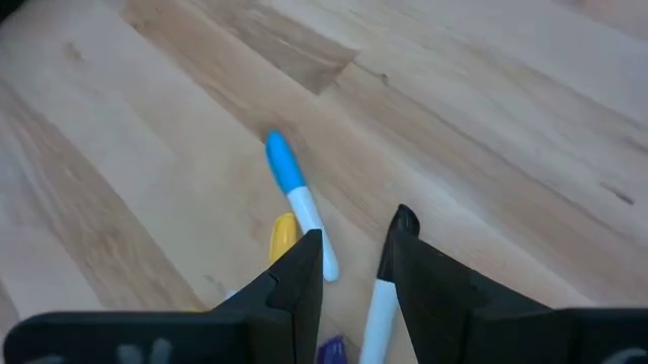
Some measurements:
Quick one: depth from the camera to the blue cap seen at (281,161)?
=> 18.2 cm, roughly.
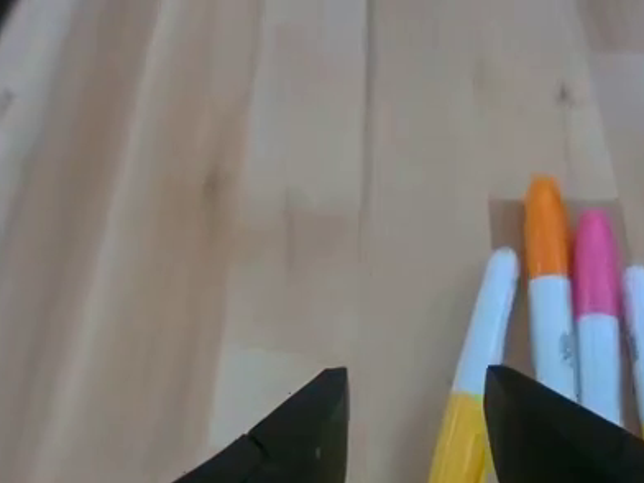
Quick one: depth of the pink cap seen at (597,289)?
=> 16.0 cm, roughly.
